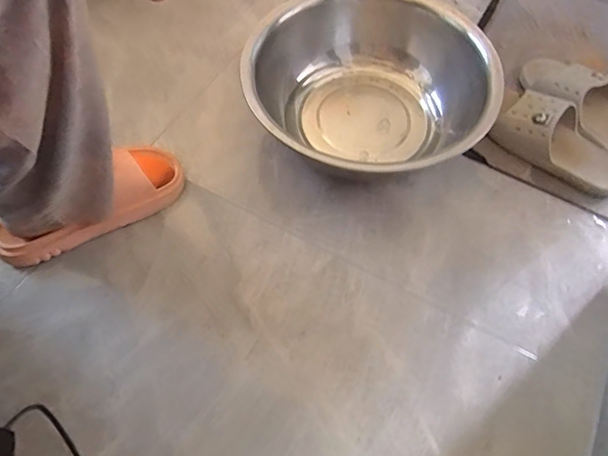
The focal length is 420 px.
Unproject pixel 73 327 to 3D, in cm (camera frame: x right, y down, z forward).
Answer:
(-30.1, 13.1, 57.0)

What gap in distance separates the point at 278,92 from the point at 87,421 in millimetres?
521

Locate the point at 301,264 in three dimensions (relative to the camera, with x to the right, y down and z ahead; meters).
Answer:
(-0.002, 0.052, 0.607)

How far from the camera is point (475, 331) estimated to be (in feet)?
1.806

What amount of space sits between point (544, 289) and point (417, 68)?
1.329ft

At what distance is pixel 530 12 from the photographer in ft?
2.799

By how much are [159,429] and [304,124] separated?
49.3cm

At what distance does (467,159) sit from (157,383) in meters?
0.569

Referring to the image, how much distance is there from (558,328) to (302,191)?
416mm

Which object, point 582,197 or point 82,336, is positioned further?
point 582,197

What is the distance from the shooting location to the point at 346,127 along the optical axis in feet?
2.330

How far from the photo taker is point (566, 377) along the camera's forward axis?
20.58 inches

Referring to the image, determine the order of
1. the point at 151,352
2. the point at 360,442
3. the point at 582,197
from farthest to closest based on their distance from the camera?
1. the point at 582,197
2. the point at 151,352
3. the point at 360,442

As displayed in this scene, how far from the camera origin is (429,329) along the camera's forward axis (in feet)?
1.826

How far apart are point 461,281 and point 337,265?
17.7cm

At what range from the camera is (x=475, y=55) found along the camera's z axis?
0.647 metres

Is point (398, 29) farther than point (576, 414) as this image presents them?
Yes

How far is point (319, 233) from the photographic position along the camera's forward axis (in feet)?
2.057

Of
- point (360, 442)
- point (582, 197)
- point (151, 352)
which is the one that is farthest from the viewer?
point (582, 197)

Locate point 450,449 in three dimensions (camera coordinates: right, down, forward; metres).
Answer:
(0.176, 0.264, 0.490)

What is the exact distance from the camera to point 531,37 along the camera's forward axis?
80.3 cm

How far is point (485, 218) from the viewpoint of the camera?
62.6 centimetres
